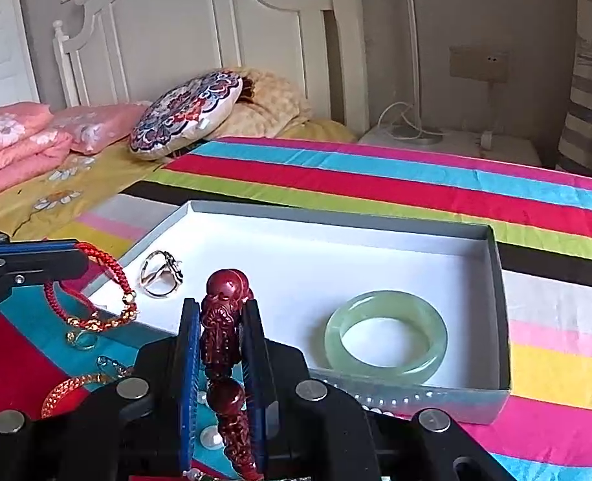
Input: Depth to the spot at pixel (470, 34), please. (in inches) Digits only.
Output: 37.7
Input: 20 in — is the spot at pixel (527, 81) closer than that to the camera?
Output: no
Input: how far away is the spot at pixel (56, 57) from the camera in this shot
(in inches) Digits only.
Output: 65.6
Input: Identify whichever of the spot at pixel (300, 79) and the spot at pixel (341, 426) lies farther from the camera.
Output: spot at pixel (300, 79)
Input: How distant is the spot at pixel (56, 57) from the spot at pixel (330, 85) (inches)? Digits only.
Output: 59.3
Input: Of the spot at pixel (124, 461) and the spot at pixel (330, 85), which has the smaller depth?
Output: spot at pixel (124, 461)
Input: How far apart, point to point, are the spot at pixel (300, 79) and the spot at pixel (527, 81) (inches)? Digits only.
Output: 28.6
